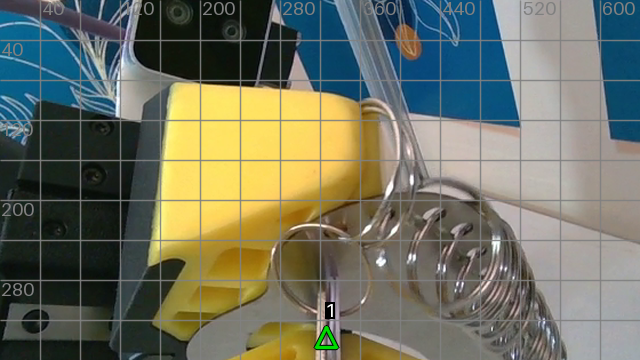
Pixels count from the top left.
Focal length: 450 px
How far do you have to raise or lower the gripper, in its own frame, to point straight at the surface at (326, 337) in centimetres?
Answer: 1.6 cm up
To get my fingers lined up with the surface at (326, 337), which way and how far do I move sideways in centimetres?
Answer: 0.1 cm left
